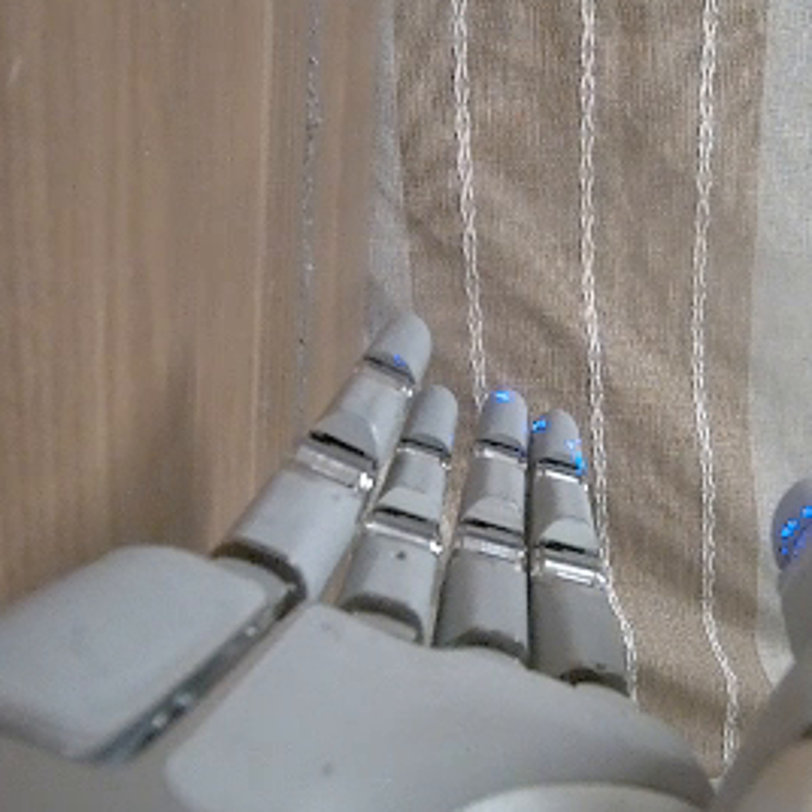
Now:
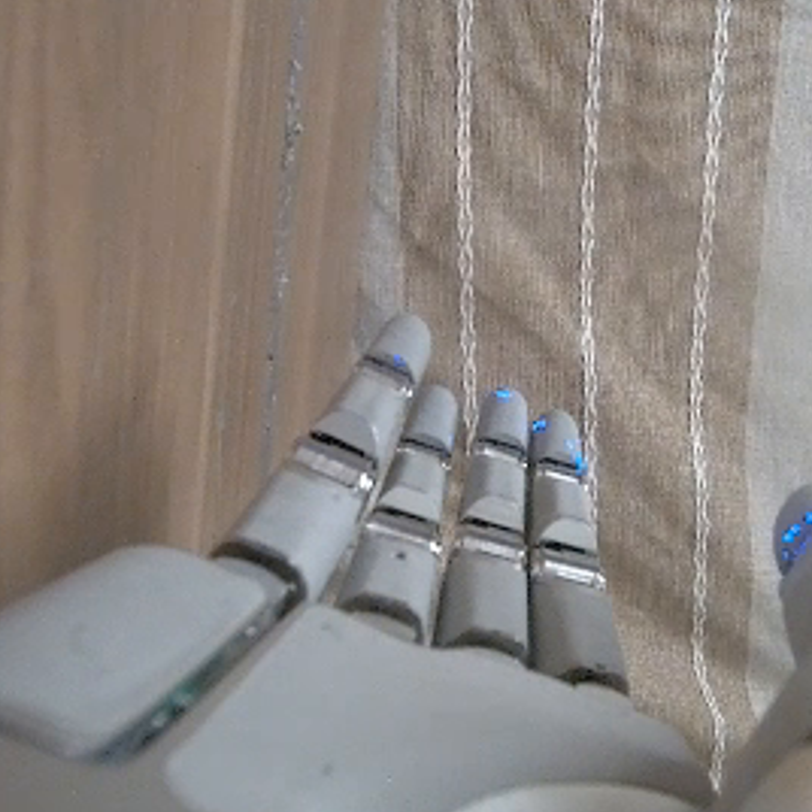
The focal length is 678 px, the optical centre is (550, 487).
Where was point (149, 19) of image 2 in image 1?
[206, 29]
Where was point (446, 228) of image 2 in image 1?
[450, 212]
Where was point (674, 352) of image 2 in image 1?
[675, 323]
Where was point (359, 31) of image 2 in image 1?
[361, 22]
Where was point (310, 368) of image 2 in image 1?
[332, 351]
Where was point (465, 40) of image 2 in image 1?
[460, 25]
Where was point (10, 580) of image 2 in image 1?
[126, 535]
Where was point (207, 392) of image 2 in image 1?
[255, 373]
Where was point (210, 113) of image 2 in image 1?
[251, 112]
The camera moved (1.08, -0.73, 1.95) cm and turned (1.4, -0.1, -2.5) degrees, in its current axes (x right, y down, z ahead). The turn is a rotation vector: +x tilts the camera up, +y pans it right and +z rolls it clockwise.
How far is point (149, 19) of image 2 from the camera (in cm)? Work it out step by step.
Match in image 1: (206, 29)
Lens distortion: small, but non-square pixels can throw off triangulation
Estimated depth: about 16.6 cm
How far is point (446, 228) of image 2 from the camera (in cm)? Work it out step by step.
Match in image 1: (450, 212)
Lens distortion: small, but non-square pixels can throw off triangulation
Estimated depth: about 55.7 cm
